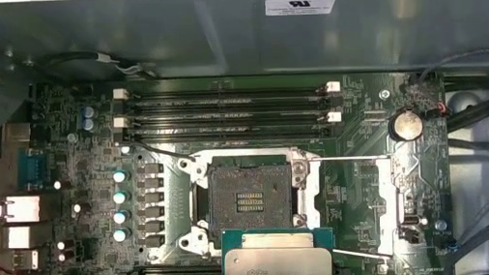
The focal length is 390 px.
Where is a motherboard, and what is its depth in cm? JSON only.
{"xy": [138, 170], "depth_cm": 27.6}
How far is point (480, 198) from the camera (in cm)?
28.4
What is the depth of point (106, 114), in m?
0.281
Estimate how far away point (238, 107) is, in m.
0.277
